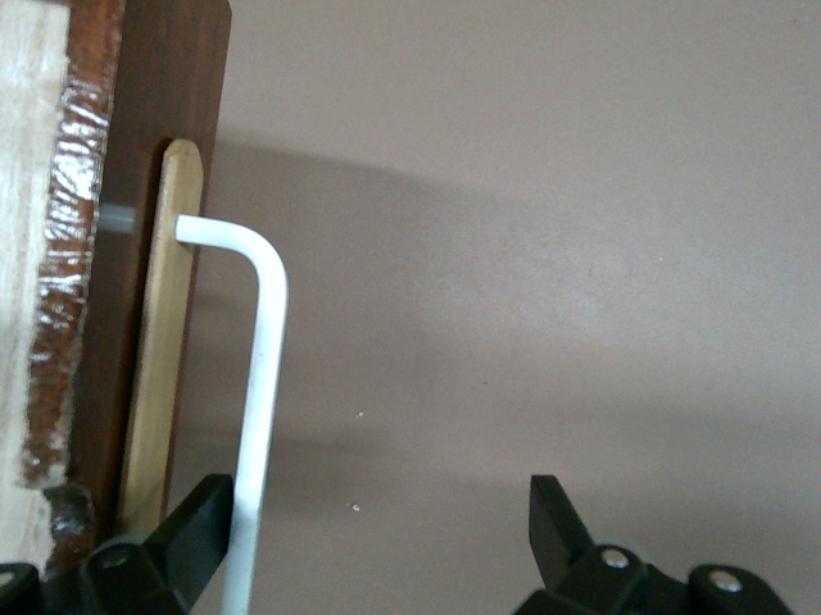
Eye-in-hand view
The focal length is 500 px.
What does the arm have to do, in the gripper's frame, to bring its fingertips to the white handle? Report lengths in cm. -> 4.7 cm to the left, 8.7 cm up, 2.5 cm back.
